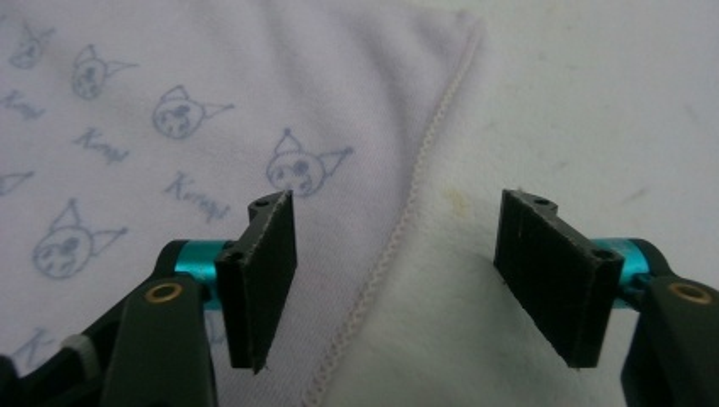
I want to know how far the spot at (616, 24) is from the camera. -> 150 mm
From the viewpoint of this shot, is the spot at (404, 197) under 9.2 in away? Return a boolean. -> True
